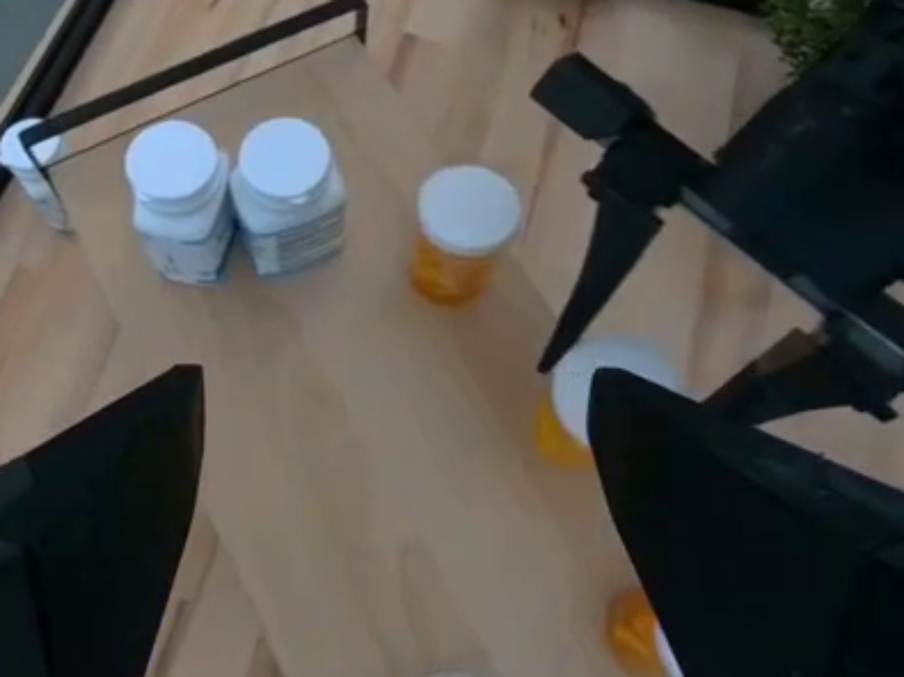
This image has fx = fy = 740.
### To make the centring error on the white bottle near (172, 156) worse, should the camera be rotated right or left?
right

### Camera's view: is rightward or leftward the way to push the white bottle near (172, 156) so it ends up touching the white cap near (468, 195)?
rightward

